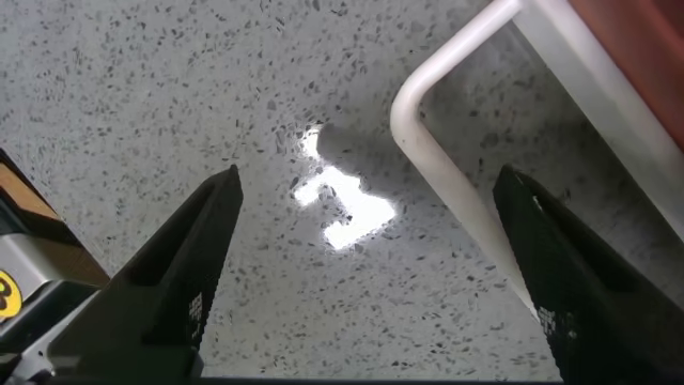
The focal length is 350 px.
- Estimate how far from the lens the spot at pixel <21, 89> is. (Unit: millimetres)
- 204 millimetres
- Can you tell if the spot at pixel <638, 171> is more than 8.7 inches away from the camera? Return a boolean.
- false
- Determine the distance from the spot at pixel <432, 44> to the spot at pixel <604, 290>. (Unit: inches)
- 4.1 inches
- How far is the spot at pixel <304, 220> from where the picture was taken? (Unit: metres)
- 0.179 metres
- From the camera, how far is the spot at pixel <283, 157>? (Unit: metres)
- 0.171 metres
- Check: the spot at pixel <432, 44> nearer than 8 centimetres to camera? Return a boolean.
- false
